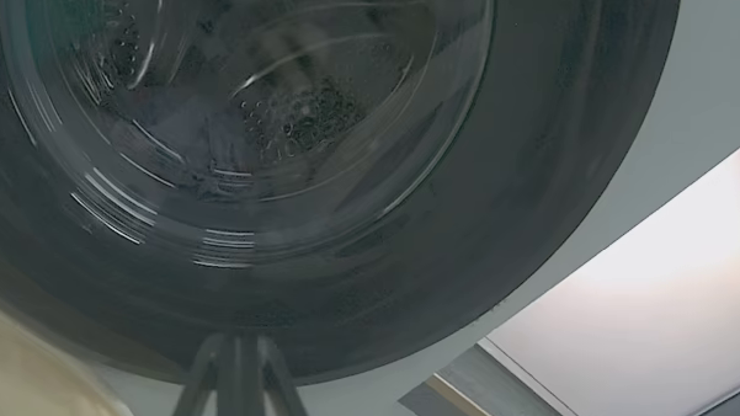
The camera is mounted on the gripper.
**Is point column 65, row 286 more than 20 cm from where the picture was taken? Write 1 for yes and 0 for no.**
1

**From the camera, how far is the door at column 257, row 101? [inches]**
17.3 in, roughly.

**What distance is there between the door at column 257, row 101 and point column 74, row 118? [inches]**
About 5.2 in apart.

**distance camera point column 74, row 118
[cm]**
Close to 41.3 cm.

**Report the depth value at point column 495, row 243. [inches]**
17.2 in.

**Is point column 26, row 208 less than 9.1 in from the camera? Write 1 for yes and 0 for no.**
0

